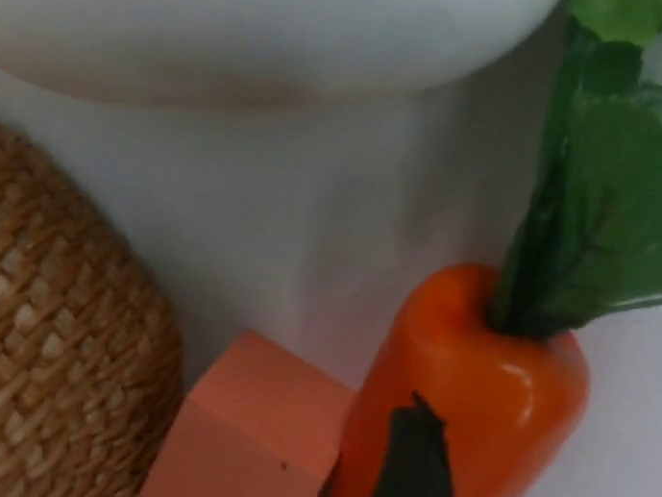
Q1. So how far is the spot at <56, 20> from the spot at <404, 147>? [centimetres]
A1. 7

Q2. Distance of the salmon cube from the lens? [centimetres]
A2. 17

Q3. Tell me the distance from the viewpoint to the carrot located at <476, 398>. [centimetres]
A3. 15

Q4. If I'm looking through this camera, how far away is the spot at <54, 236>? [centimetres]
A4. 18

